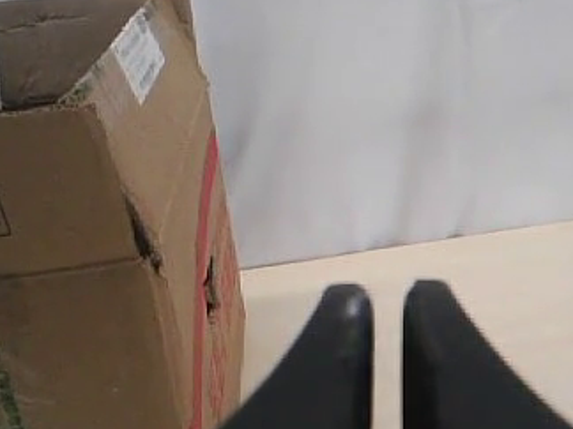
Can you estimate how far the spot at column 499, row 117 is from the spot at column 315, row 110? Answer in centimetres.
14.2 cm
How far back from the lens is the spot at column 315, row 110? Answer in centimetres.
64.6 cm
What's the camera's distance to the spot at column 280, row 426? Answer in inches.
3.1 in
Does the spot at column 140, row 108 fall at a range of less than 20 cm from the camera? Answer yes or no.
No
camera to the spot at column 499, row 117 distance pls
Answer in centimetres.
65.4 cm
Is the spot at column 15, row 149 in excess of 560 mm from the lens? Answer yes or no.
No
